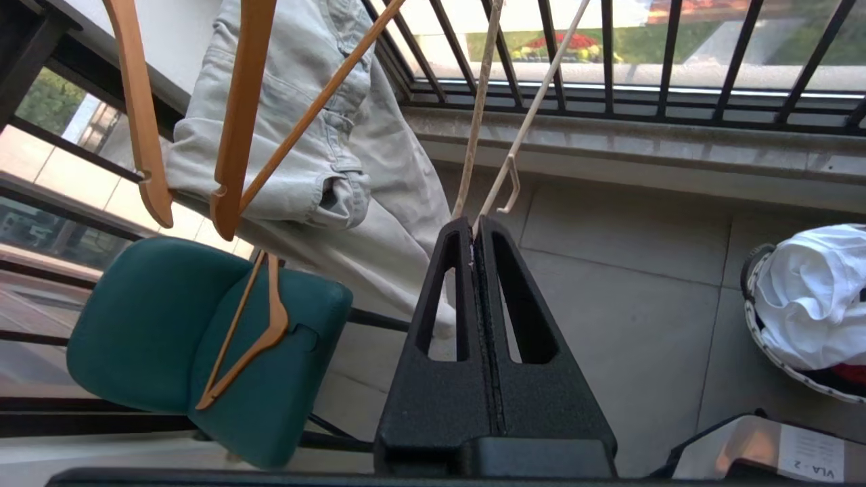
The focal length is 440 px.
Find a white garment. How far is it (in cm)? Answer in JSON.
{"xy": [810, 308], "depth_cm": 82.0}
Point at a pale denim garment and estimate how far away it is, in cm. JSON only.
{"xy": [347, 212], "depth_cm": 55.7}
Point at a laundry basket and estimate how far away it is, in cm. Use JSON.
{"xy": [810, 377], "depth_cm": 84.8}
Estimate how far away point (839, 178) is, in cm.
97.3
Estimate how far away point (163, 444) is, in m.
1.16
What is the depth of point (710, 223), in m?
1.27
